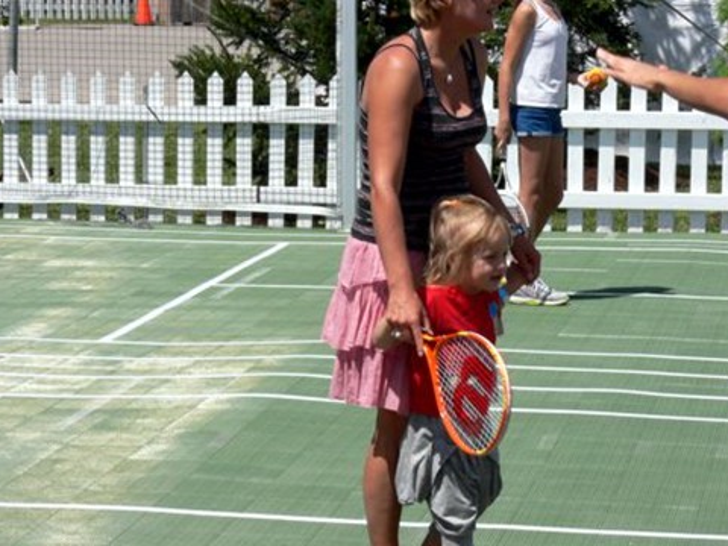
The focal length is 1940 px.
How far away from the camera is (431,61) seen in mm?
5683

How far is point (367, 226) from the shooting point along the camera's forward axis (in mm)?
5770

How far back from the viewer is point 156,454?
26.5ft

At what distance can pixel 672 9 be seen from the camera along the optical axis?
22.3 metres

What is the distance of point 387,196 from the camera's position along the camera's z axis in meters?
5.51

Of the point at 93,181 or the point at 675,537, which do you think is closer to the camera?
the point at 675,537

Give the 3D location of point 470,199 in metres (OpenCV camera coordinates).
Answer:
(0.31, -0.22, 5.72)

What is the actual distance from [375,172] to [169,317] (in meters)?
5.74

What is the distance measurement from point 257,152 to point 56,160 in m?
3.49

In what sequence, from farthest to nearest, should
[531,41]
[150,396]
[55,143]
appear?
[55,143] > [531,41] > [150,396]

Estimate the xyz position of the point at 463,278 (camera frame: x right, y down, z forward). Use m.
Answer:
(0.29, 0.02, 5.66)

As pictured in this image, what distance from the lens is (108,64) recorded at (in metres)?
25.7

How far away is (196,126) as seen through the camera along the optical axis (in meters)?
15.6

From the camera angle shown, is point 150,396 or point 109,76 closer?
point 150,396

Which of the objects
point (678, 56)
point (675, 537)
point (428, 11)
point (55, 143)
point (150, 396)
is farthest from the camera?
point (678, 56)

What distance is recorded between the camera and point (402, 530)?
7022 millimetres

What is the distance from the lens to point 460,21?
224 inches

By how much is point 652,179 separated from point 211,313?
33.0ft

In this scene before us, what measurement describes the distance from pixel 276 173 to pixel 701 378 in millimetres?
6340

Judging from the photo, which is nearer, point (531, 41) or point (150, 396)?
point (150, 396)

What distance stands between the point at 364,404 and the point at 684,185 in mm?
14746

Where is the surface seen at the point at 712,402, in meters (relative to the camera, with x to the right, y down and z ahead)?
(1.62, 0.60, 9.03)

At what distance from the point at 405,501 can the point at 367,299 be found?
1.99ft
